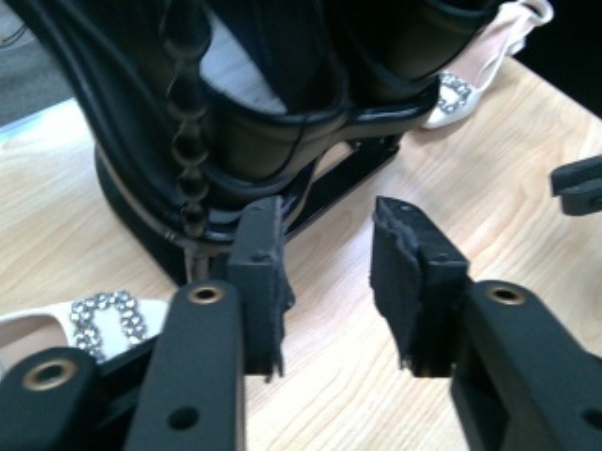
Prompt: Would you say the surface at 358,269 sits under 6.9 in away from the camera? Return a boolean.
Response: False

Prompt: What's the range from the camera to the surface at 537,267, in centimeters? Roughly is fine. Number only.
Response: 40

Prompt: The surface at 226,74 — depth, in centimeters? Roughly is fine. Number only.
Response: 23

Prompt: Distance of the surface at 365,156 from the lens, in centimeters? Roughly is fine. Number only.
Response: 42

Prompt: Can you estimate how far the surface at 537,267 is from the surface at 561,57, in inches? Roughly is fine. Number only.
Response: 40

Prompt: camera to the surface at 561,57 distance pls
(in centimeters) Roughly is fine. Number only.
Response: 114

